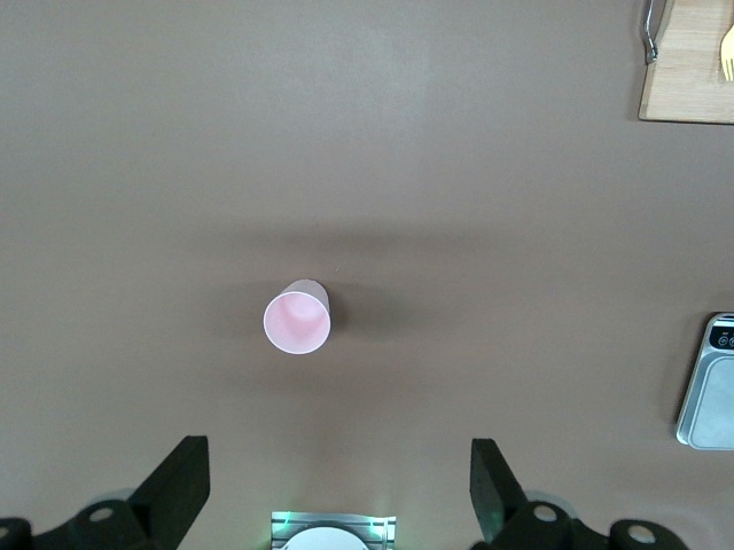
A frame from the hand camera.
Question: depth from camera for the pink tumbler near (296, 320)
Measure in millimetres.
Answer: Around 565 mm

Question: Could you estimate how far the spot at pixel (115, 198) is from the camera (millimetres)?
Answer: Around 539 mm

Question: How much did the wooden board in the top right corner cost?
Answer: Can't tell from the photo.

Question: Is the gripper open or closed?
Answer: Open.

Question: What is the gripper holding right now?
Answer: Nothing.

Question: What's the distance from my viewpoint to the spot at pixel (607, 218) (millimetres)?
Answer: Around 551 mm

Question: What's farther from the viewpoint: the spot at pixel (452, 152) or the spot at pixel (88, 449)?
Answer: The spot at pixel (88, 449)

